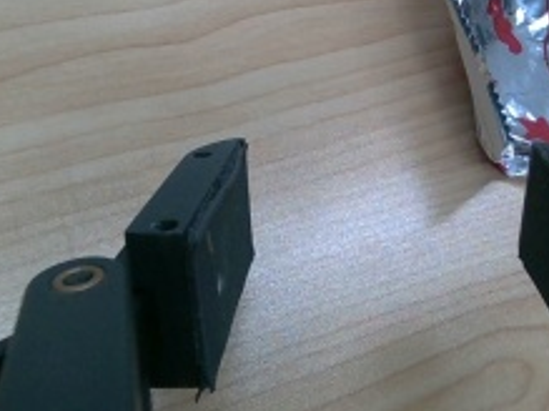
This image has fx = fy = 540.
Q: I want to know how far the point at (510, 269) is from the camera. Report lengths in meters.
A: 0.131 meters.
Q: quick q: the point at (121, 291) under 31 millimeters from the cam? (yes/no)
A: No.
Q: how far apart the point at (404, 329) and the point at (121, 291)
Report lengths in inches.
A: 2.8 inches.
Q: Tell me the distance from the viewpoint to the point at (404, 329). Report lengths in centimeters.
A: 12.0 centimeters.
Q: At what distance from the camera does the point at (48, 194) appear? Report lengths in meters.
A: 0.124 meters.
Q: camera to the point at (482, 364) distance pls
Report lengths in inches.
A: 4.7 inches.
